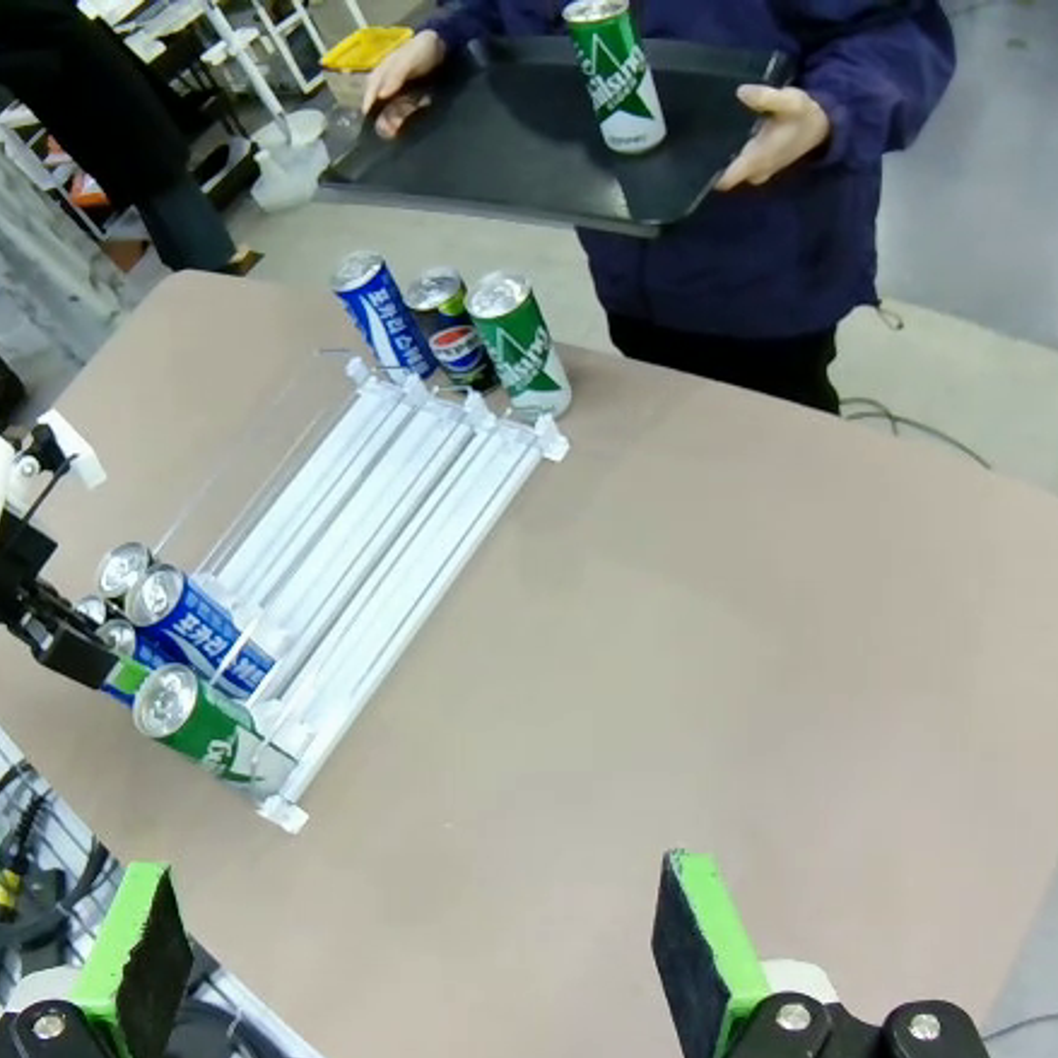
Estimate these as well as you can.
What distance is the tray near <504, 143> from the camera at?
about 661 millimetres
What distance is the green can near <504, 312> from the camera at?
about 634 millimetres
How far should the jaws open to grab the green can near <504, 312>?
about 48 millimetres
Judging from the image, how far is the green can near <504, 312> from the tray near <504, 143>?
about 165 millimetres
